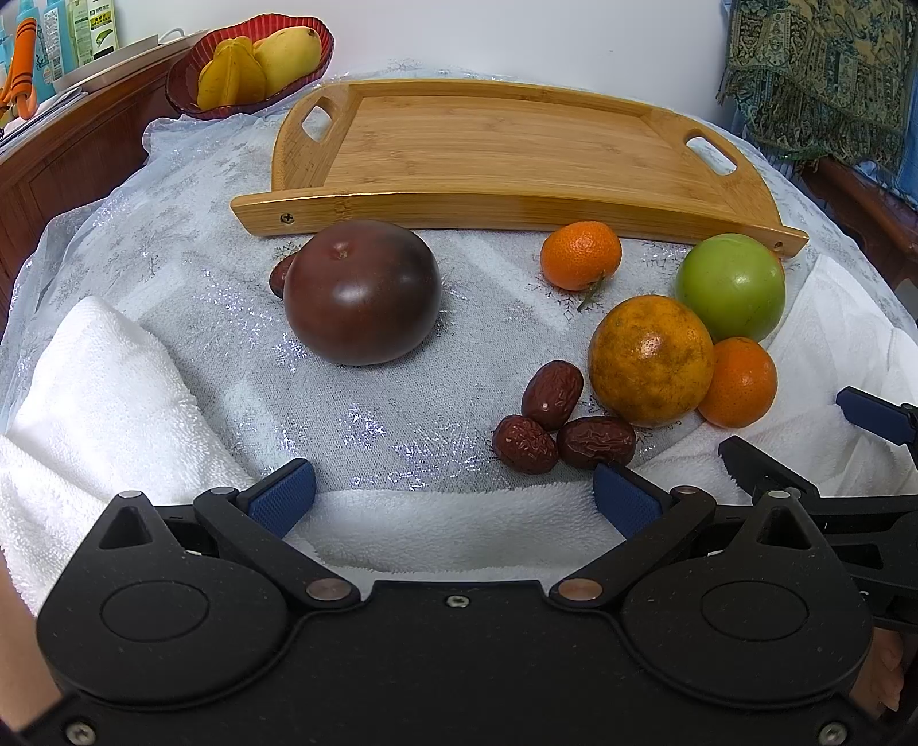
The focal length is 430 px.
> Checking: how far is the white towel from my camera right now? Measure in cm. Just the number.
14.3
> Between the wooden tray and the small tangerine, which is nearer the lens?
small tangerine
> Is the dark plum's width under 3cm?
No.
> Could you work out the distance between the white towel at column 459, row 516 and the cloth at column 229, row 241? Measure in cm. Just the number.
20.4
